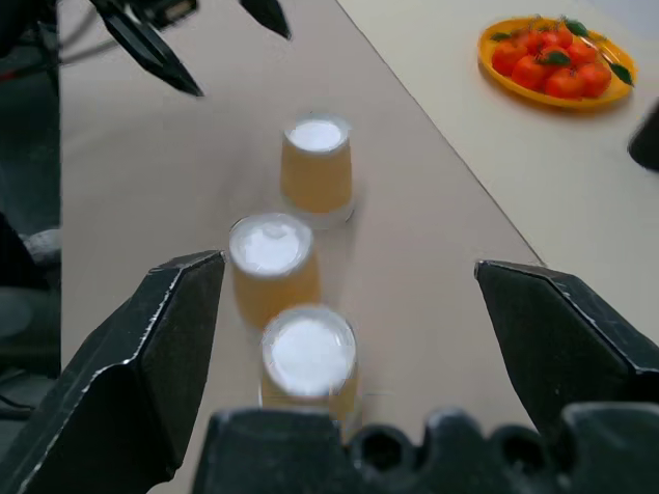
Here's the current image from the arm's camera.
From the camera's viewpoint, the closer of pixel (421, 90) and pixel (244, 294) is pixel (244, 294).
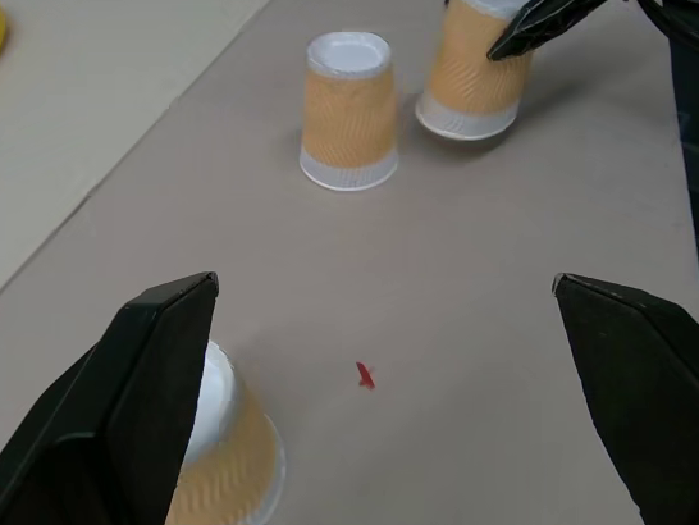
From the camera's viewpoint, the closer of pixel (210, 40) and pixel (593, 196) is pixel (593, 196).
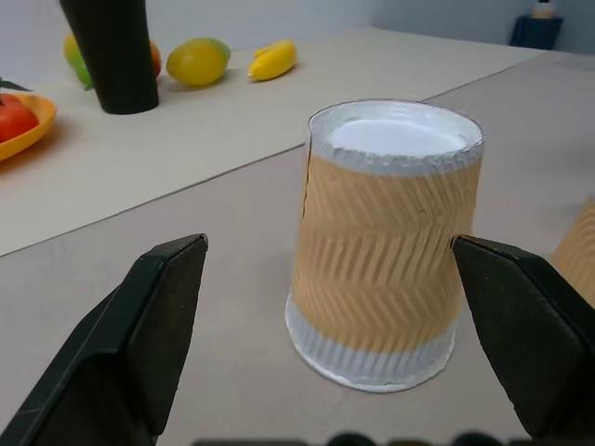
From the camera's viewpoint, the closer of pixel (297, 75) and pixel (508, 275) is pixel (508, 275).
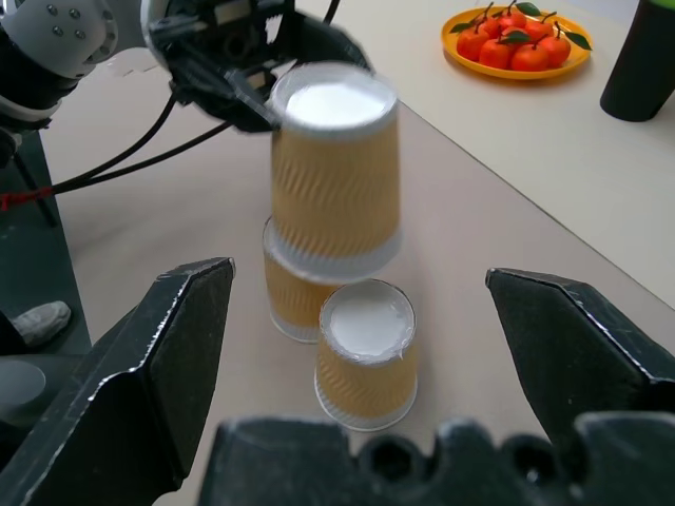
From the camera's viewpoint, the closer of pixel (210, 339) and pixel (552, 25) is pixel (210, 339).
